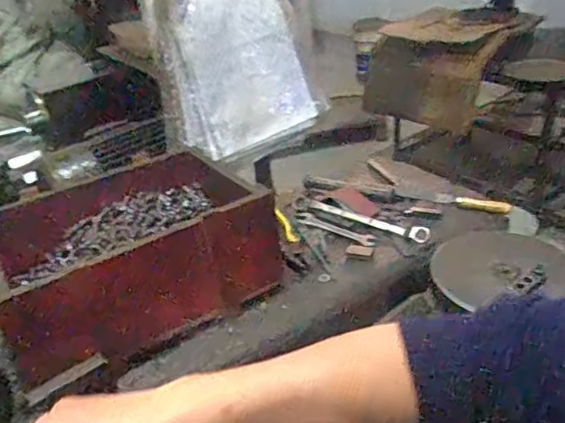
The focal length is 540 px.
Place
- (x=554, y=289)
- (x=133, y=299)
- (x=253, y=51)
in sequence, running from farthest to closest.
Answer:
1. (x=253, y=51)
2. (x=133, y=299)
3. (x=554, y=289)

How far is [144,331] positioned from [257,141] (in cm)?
42.9

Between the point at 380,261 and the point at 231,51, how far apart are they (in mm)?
444

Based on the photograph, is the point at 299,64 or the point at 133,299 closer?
the point at 133,299

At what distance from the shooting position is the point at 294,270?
819 mm

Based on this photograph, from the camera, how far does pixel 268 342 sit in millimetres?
752

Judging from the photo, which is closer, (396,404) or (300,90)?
(396,404)

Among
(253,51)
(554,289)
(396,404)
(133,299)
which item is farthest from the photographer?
(253,51)

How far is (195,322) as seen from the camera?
74.6cm

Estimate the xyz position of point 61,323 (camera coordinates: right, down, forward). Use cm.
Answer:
(-27.7, 14.1, 68.0)

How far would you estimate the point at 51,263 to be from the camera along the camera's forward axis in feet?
2.56

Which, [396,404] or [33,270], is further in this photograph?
[33,270]

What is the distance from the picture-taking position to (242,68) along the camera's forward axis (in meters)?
0.96

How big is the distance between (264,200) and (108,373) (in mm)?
442

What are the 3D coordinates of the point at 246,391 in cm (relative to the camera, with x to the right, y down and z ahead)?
(-2.3, 11.8, 35.5)

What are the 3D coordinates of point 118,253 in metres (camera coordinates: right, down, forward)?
(-0.223, 0.058, 0.737)

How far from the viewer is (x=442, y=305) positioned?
68.4 centimetres

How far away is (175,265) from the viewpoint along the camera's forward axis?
2.508 feet

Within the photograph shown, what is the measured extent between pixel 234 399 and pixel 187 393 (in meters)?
0.04

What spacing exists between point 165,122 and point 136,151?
0.08 m

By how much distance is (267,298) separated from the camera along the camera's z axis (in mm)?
784

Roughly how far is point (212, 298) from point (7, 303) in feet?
0.85

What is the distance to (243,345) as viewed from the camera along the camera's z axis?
745 mm
